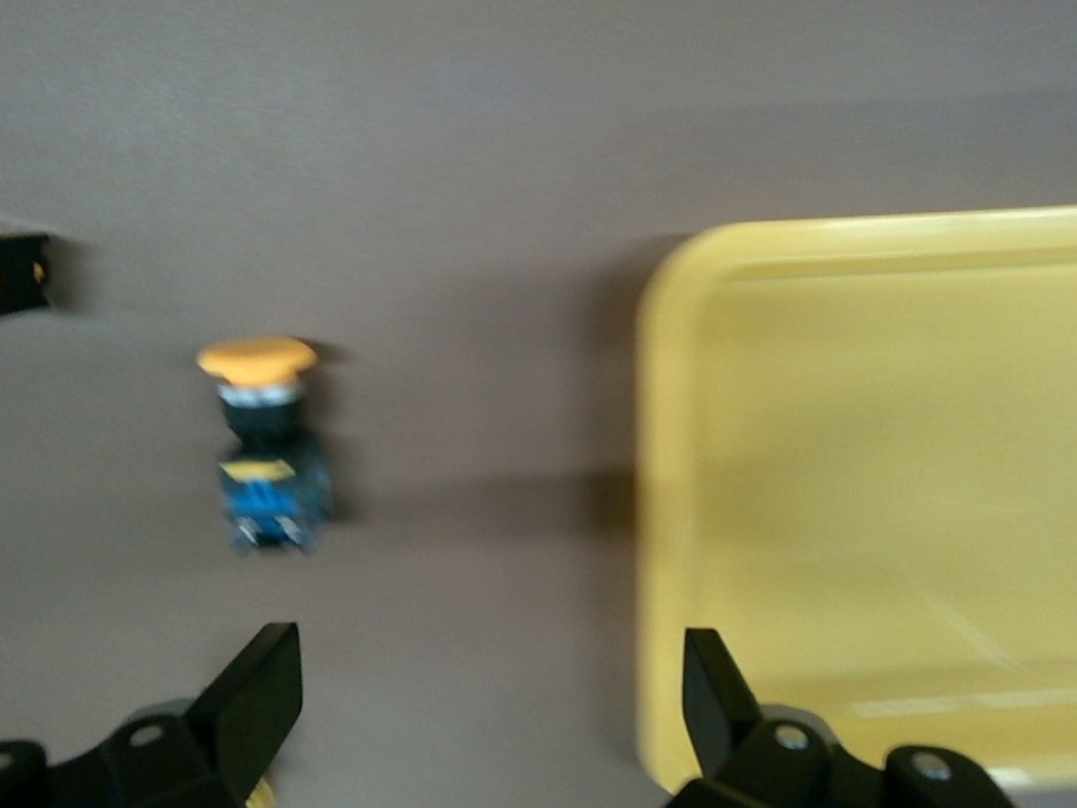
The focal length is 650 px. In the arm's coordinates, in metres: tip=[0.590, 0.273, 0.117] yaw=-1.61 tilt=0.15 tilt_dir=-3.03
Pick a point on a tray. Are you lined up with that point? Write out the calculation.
Tray: pixel (874, 489)
Where the gripper would land: (507, 476)
Gap right in the picture ≈ 0.160 m
Gap up in the picture ≈ -0.010 m
Picture right, in the arm's axes = (cos(yaw), sin(yaw)) = (cos(-1.61), sin(-1.61)) = (-0.039, -0.999)
Picture up, in the arm's axes = (-sin(yaw), cos(yaw)) = (0.999, -0.039)
Move = gap right * picture right + gap up * picture up = 0.160 * (-0.039, -0.999) + (-0.010) * (0.999, -0.039) = (-0.016, -0.159) m
Goal = tip + move = (0.590, 0.273) + (-0.016, -0.159) = (0.574, 0.114) m
Distance to move = sqrt((-0.016)^2 + (-0.159)^2) = 0.160 m
Lined up (within 0.02 m)? 0.160 >= 0.02, so no
